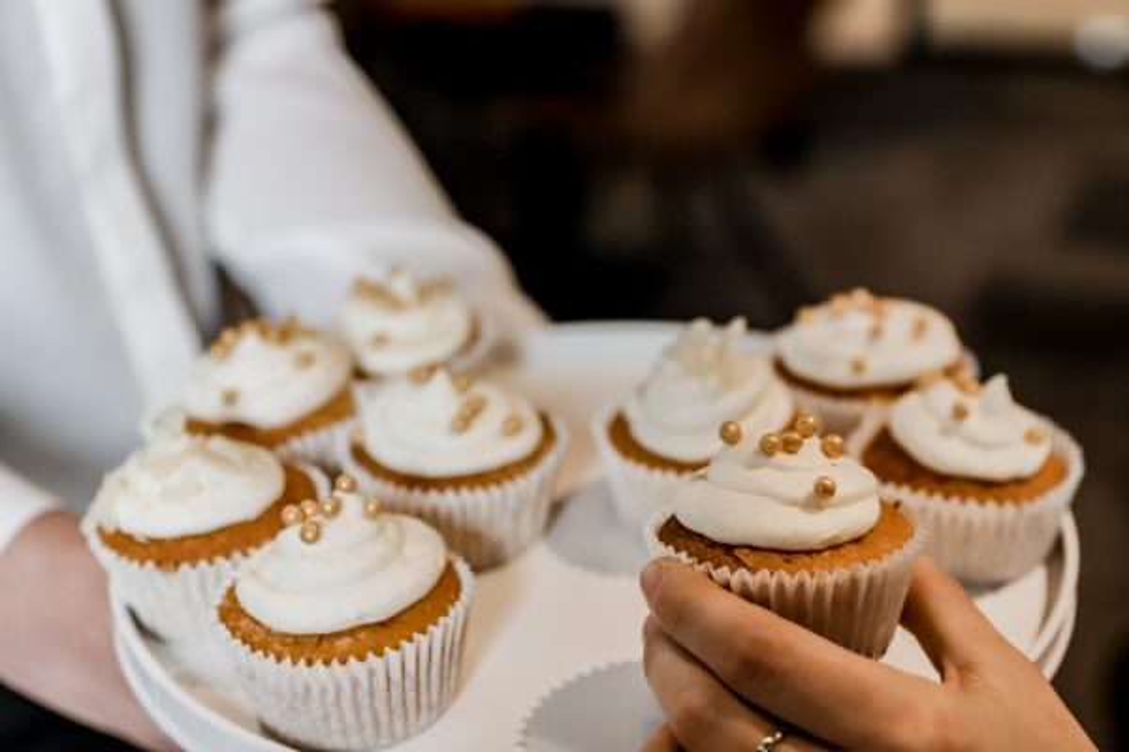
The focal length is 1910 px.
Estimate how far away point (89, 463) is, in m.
0.659
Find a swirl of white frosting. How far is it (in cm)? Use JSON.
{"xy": [341, 572], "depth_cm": 50.0}
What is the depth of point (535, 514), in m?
0.588
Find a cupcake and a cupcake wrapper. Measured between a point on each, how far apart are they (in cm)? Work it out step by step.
Cupcake: pixel (796, 534), depth ≈ 47.9 cm
Cupcake wrapper: pixel (821, 593), depth ≈ 48.4 cm
Gap in the image plane ≈ 1.7 cm
Depth gap = 48.4 − 47.9 = 0.5 cm
Distance = √(gap in the image plane² + depth gap²) = √(1.7² + 0.5²) = 1.8 cm
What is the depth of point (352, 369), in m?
0.655
